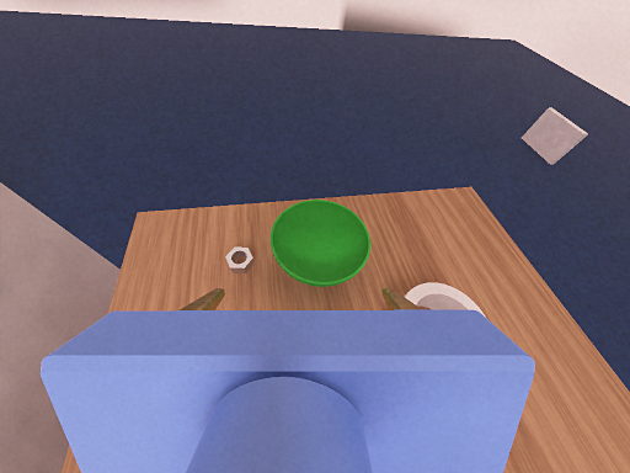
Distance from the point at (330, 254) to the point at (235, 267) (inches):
5.3
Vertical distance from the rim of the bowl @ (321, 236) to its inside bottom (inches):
1.7
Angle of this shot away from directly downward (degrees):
34
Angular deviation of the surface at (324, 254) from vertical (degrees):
90
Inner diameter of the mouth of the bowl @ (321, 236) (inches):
5.1
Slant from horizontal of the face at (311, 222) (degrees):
48
